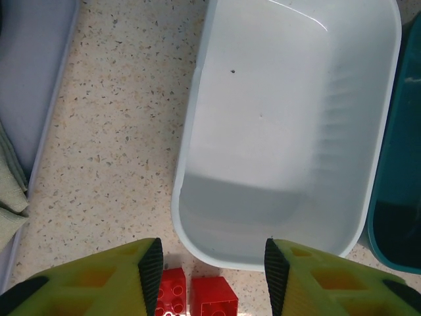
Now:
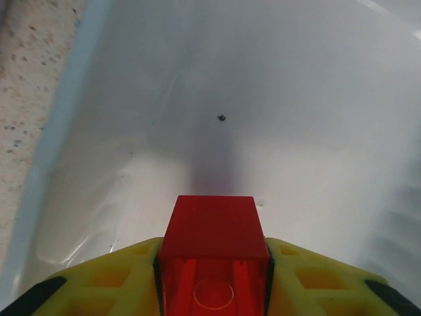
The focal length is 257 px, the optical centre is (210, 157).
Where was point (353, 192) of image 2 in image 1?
[278, 96]
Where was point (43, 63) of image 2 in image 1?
[98, 45]
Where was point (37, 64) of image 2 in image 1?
[95, 45]
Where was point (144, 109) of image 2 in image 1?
[157, 64]
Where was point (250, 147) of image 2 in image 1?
[218, 78]
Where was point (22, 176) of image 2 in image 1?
[93, 112]
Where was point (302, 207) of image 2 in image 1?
[253, 108]
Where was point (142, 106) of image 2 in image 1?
[156, 62]
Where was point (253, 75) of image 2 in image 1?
[211, 39]
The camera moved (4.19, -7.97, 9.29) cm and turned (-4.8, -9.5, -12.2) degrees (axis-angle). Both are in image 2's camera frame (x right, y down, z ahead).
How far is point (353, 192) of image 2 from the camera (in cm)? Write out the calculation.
In image 1: (278, 96)
Lens distortion: small
Without the rotation = (278, 96) rotated by (4.8, 9.5, 12.2) degrees = (343, 90)
Parallax in y = 90 − 192 = -102 px
Pixels from centre = 90 − 157 = -67 px
Depth = (focal length × move down − pixels from centre × move ahead) ÷ parallax = (257 × (-7.97) − (-67) × 9.29) ÷ (-102) = (-2048.29 − (-622.43)) ÷ (-102) = -1425.86 ÷ (-102) = 14.0 cm
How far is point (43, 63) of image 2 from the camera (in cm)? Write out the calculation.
In image 1: (98, 45)
Lens distortion: small
Without the rotation = (98, 45) rotated by (4.8, 9.5, 12.2) degrees = (169, 8)
Parallax in x = 169 − 43 = 126 px
Pixels from centre = 169 − 210 = -41 px
Depth = (focal length × move right − pixels from centre × move ahead) ÷ parallax = (257 × 4.19 − (-41) × 9.29) ÷ 126 = (1076.83 − (-380.89)) ÷ 126 = 1457.72 ÷ 126 = 11.6 cm
